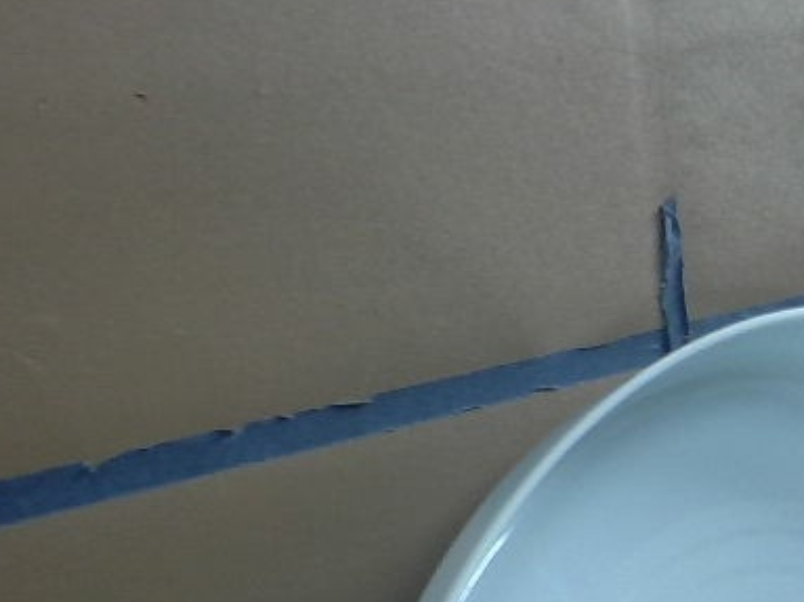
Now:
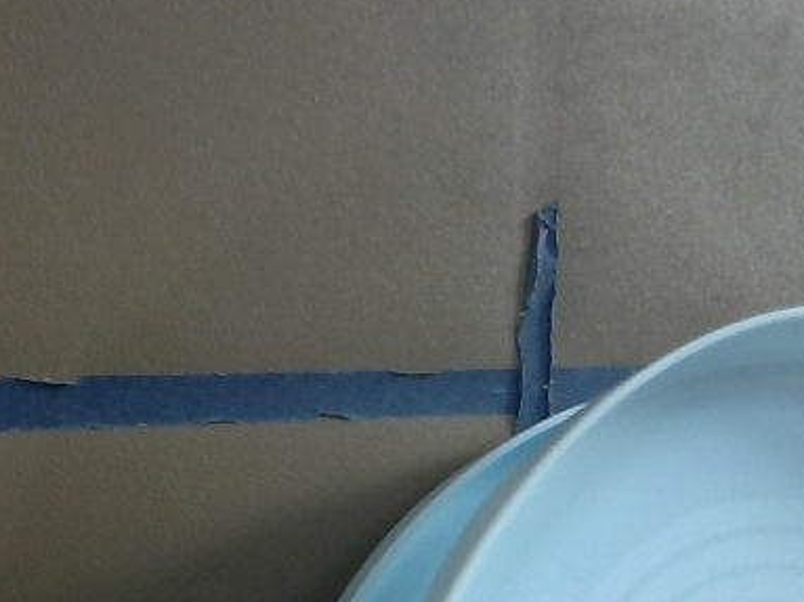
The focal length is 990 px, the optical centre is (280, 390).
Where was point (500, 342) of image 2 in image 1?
[650, 310]
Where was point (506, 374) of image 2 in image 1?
[658, 333]
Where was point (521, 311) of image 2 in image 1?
[661, 283]
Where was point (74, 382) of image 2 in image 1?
[369, 400]
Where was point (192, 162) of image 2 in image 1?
[423, 220]
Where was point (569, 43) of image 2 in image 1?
[666, 72]
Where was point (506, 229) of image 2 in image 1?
[642, 223]
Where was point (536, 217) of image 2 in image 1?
[661, 209]
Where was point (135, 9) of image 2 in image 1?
[370, 114]
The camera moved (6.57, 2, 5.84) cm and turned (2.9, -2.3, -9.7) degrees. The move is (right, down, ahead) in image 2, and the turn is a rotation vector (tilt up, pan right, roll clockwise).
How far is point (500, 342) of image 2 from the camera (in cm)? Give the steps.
Same point in image 1: (650, 310)
Lens distortion: small
Without the rotation = (650, 310) rotated by (-2.9, 2.3, 9.7) degrees = (699, 427)
Parallax in x = 699 - 500 = 199 px
Pixels from centre = 699 - 280 = 419 px
Depth = (focal length * move right - pixels from centre * move ahead) / parallax = (990 * 6.57 - 419 * 5.84) / 199 = (6504.3 - 2446.96) / 199 = 4057.34 / 199 = 20.4 cm
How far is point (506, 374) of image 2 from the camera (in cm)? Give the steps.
Same point in image 1: (658, 333)
Lens distortion: small
Without the rotation = (658, 333) rotated by (-2.9, 2.3, 9.7) degrees = (704, 451)
Parallax in x = 704 - 506 = 198 px
Pixels from centre = 704 - 280 = 424 px
Depth = (focal length * move right - pixels from centre * move ahead) / parallax = (990 * 6.57 - 424 * 5.84) / 198 = (6504.3 - 2476.16) / 198 = 4028.14 / 198 = 20.3 cm
